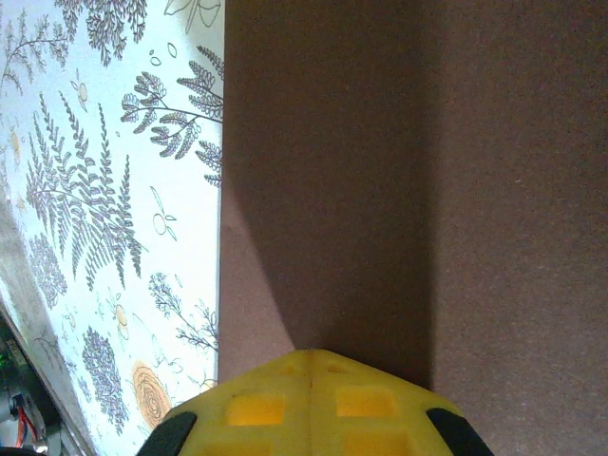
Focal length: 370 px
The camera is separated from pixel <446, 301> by 2.7 inches.
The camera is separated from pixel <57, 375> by 11.0 inches.
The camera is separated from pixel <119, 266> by 6.5 inches.
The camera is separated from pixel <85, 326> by 8.4 inches.
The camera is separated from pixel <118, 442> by 8.4 inches.
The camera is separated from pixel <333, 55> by 2.9 inches.
